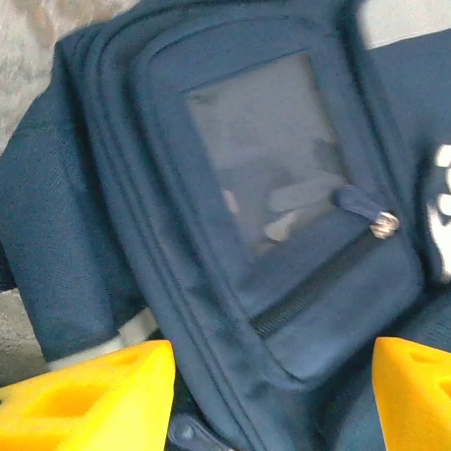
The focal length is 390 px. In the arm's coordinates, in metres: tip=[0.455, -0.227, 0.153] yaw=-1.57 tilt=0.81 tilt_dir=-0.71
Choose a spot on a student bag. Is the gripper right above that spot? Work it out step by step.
Student bag: pixel (271, 186)
Going straight down, the gripper lands at: (161, 322)
Gap right in the picture: about 0.051 m
Gap up in the picture: about 0.062 m
Picture right, in the arm's axes = (cos(yaw), sin(yaw)) = (cos(-1.57), sin(-1.57)) = (0.001, -1.000)
Picture up, in the arm's axes = (-sin(yaw), cos(yaw)) = (1.000, 0.001)
Move = gap right * picture right + gap up * picture up = 0.051 * (0.001, -1.000) + 0.062 * (1.000, 0.001) = (0.062, -0.051) m
New position = tip + move = (0.455, -0.227) + (0.062, -0.051) = (0.517, -0.278) m
Distance to move = sqrt(0.062^2 + (-0.051)^2) = 0.080 m
Lined up (within 0.02 m)? 0.080 >= 0.02, so no
